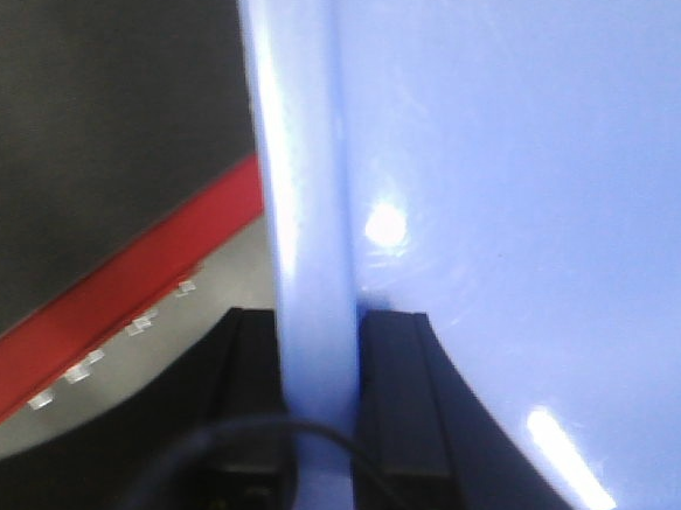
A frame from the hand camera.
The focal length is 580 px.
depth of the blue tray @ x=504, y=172 127 millimeters.
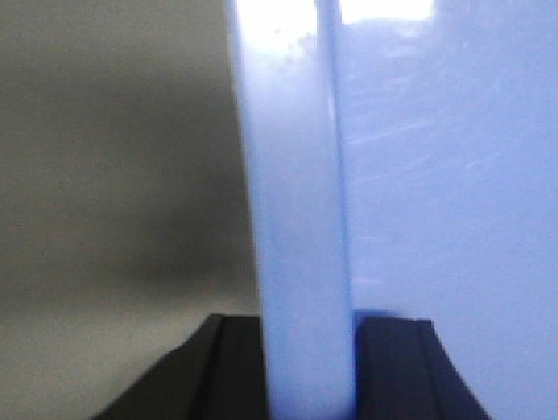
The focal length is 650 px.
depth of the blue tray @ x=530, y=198 152 millimeters.
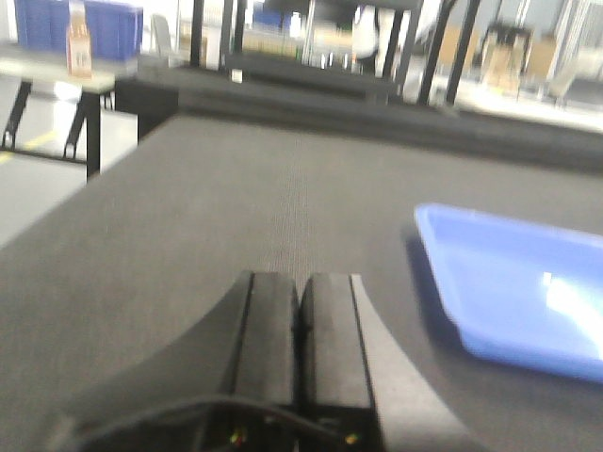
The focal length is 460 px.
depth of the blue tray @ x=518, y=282 486 millimeters.
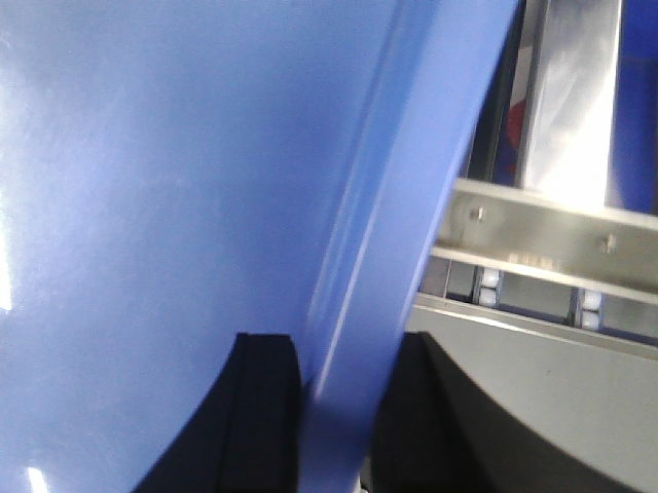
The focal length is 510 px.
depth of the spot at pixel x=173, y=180 141 millimeters.
